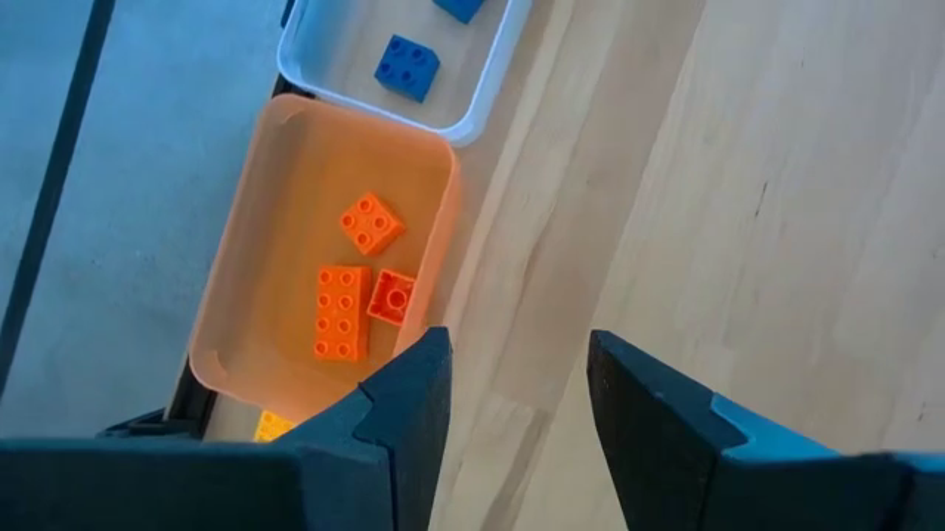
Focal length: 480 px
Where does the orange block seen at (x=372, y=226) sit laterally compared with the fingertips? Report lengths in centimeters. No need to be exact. Left: 8 centimeters
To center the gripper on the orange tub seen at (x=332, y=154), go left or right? Left
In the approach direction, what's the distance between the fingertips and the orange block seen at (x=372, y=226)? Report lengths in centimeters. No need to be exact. 21 centimeters
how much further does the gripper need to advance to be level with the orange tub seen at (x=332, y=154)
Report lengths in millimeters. 255 millimeters
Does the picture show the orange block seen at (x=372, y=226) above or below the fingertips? Above
